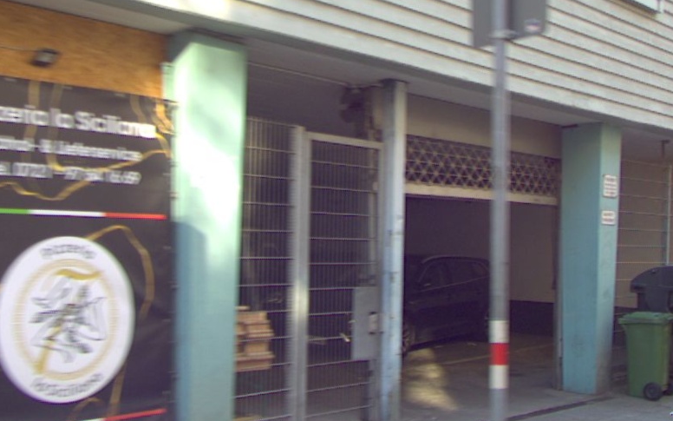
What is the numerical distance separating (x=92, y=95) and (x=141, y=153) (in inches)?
20.1

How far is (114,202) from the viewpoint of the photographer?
5.46 meters

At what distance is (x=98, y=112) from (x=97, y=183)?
433 millimetres

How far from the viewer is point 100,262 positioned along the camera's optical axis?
17.7 ft

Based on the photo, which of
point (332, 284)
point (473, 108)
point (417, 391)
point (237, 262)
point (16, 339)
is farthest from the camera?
point (417, 391)

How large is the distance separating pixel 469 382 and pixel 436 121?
11.7 feet

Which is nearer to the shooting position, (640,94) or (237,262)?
(237,262)

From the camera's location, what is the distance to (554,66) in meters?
8.89

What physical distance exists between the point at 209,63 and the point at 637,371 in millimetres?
6513

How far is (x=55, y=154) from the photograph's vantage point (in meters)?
5.16

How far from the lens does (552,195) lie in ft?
34.3

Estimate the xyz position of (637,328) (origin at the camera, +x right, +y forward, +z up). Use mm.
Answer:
(3358, 10035, -1291)

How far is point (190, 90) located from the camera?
19.3 feet

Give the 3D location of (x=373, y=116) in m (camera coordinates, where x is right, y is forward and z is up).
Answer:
(0.31, 7.96, 0.82)

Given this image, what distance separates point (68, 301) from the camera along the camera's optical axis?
5.19m

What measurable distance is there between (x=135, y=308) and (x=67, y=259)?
60 cm

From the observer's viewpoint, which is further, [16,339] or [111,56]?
[111,56]

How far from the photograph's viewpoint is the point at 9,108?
4.95 meters

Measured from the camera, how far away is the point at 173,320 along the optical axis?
5.92 m

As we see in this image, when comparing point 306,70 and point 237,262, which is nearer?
point 237,262

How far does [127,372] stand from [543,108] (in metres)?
5.82

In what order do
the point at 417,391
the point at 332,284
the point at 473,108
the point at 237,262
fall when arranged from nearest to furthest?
1. the point at 237,262
2. the point at 332,284
3. the point at 473,108
4. the point at 417,391

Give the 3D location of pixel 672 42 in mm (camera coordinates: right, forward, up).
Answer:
(3976, 10884, 1916)
